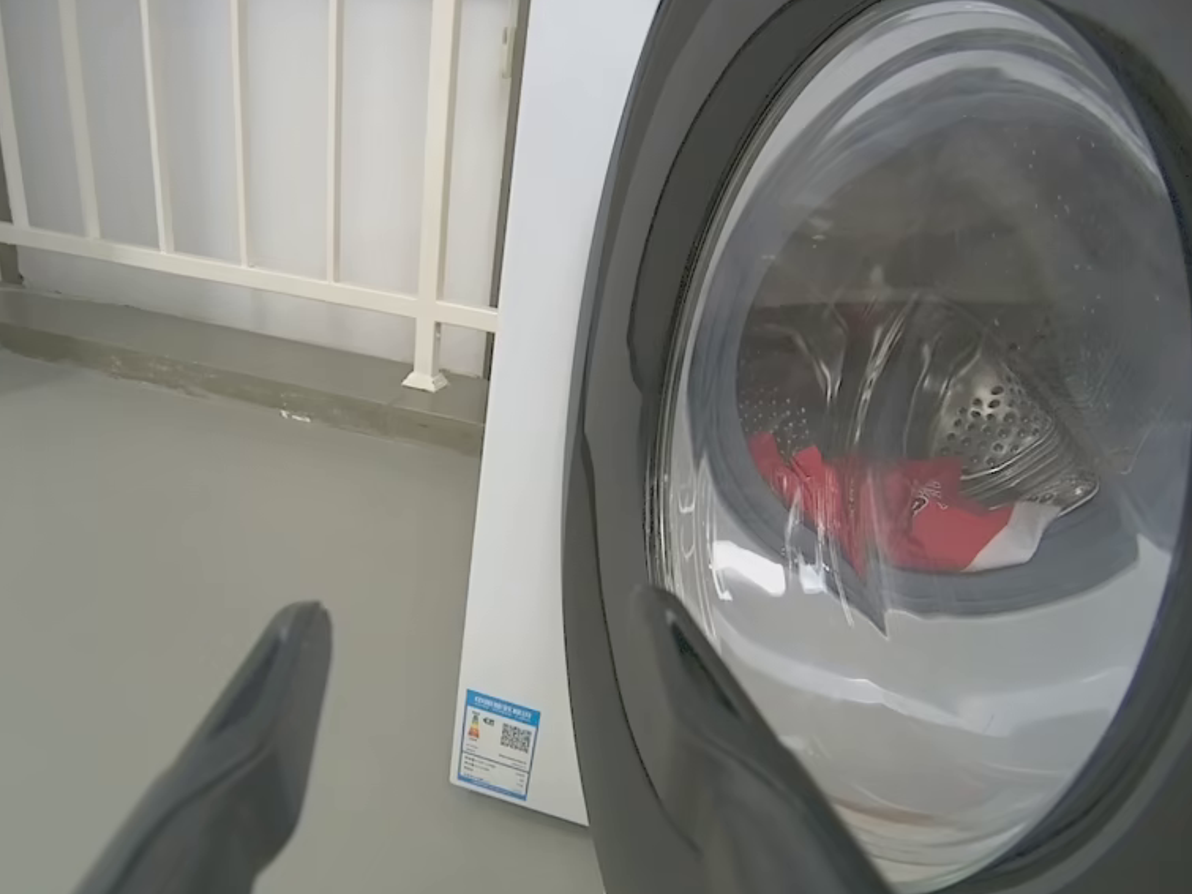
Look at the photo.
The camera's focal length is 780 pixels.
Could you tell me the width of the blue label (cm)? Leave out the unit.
6.2
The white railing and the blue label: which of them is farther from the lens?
white railing
